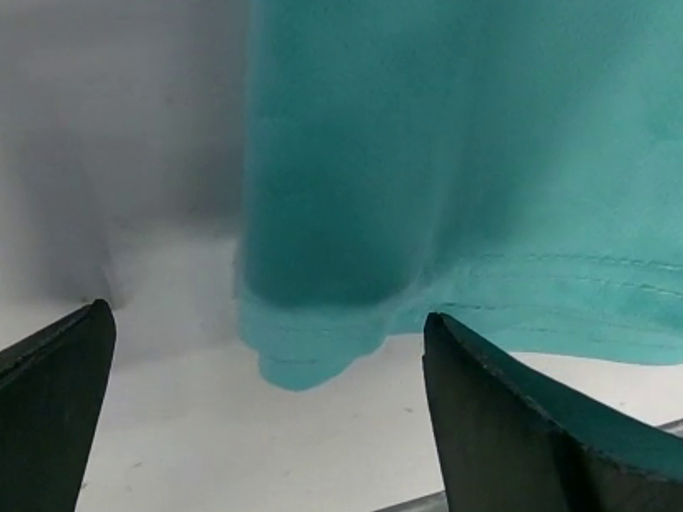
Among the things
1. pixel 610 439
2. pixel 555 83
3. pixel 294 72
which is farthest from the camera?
pixel 555 83

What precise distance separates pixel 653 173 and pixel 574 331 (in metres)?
0.051

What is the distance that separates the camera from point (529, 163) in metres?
0.145

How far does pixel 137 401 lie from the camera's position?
0.589 ft

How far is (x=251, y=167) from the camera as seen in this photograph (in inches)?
4.80

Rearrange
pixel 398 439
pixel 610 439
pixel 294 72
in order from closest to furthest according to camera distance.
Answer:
pixel 610 439 → pixel 294 72 → pixel 398 439

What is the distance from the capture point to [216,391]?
188 mm

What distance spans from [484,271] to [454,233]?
0.64 inches

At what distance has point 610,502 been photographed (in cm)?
6.5

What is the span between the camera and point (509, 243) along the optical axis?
0.518 feet

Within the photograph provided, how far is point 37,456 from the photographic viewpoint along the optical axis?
0.104 m

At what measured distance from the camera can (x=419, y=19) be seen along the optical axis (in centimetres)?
11.3

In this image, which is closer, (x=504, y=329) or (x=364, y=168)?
(x=364, y=168)

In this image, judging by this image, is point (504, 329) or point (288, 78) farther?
point (504, 329)

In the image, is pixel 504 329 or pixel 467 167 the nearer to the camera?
pixel 467 167

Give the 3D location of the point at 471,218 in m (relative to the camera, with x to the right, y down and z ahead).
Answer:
(0.029, -0.009, 0.151)

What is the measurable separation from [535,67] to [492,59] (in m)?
0.010

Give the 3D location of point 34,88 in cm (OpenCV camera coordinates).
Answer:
(-5.4, -3.0, 11.0)

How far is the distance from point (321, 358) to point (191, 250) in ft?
0.132

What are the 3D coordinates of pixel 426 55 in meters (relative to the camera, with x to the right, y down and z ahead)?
(0.015, -0.036, 0.118)

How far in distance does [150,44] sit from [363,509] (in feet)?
0.738

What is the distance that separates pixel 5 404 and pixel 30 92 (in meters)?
0.054

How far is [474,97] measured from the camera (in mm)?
130
